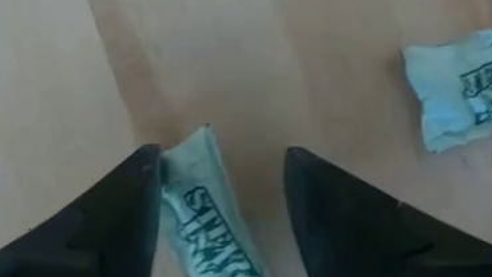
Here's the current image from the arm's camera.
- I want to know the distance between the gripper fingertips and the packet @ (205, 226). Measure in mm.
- The straight-line distance between the gripper tips and the packet @ (205, 226) is 16 millimetres.
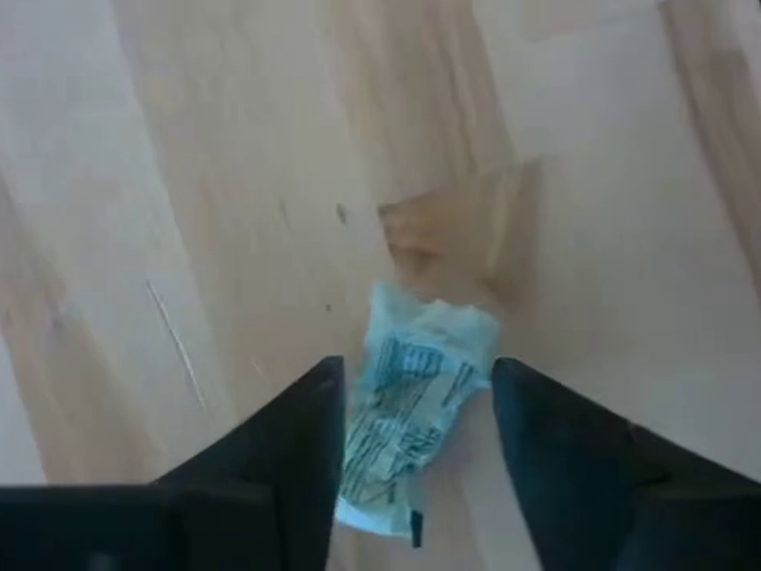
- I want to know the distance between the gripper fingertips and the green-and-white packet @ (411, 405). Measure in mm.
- The straight-line distance between the gripper tips and the green-and-white packet @ (411, 405) is 8 millimetres.
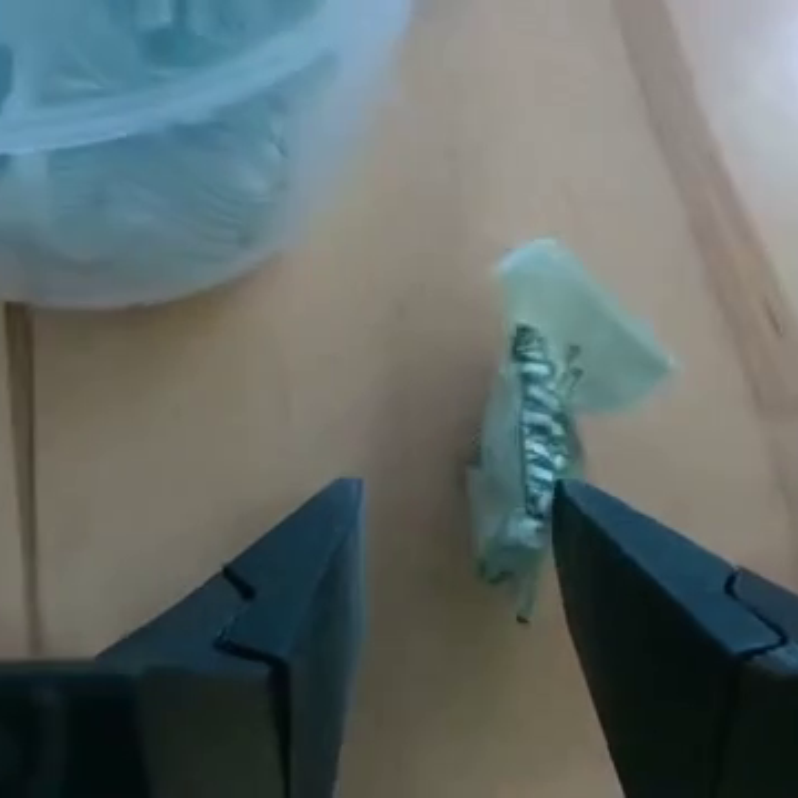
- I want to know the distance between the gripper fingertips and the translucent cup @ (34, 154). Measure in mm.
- The straight-line distance between the gripper tips and the translucent cup @ (34, 154) is 76 millimetres.
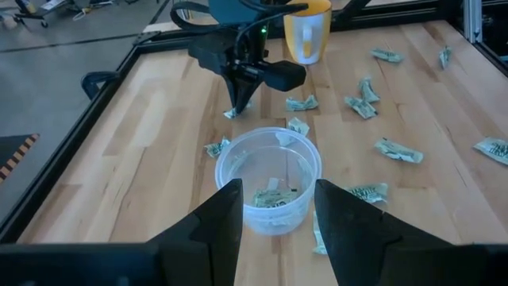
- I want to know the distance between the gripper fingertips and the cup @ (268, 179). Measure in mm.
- The straight-line distance between the gripper tips and the cup @ (268, 179) is 237 millimetres.
